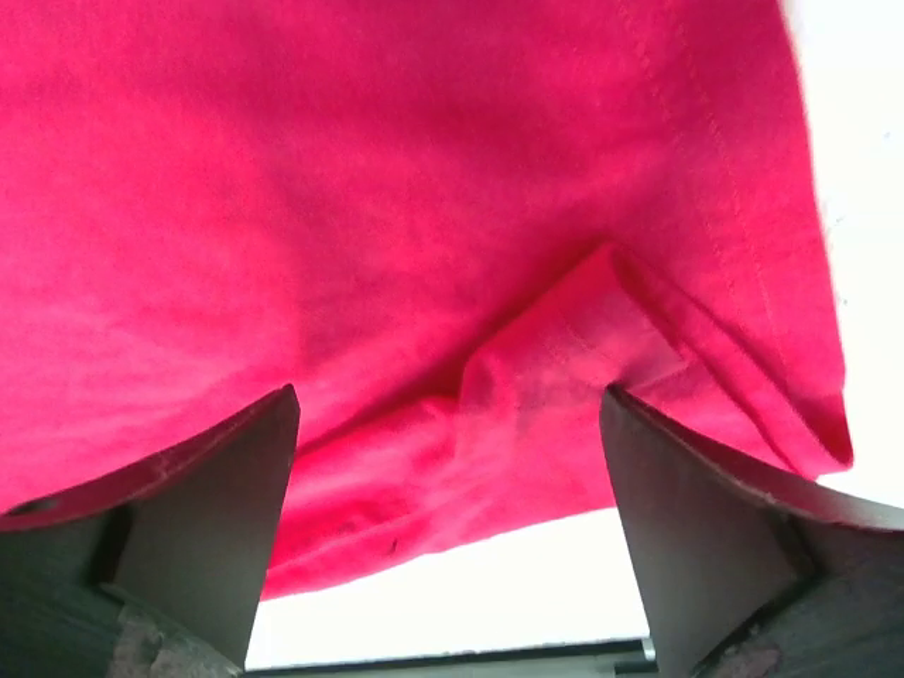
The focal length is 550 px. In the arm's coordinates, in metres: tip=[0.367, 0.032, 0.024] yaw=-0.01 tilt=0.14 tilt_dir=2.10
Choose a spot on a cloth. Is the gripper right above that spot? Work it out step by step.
Cloth: pixel (449, 218)
Where the gripper would land: (446, 375)
Offset right in the picture ≈ 0.001 m
Offset up in the picture ≈ 0.054 m
Picture right, in the arm's axes = (cos(yaw), sin(yaw)) = (cos(-0.01), sin(-0.01)) = (1.000, -0.010)
Picture up, in the arm's axes = (-sin(yaw), cos(yaw)) = (0.010, 1.000)
Move = offset right × picture right + offset up × picture up = 0.001 × (1.000, -0.010) + 0.054 × (0.010, 1.000) = (0.002, 0.054) m
New position = tip + move = (0.367, 0.032) + (0.002, 0.054) = (0.369, 0.086) m
Length of the move = √(0.002² + 0.054²) = 0.054 m
Lined up (within 0.02 m)? 0.054 ≥ 0.02, so no
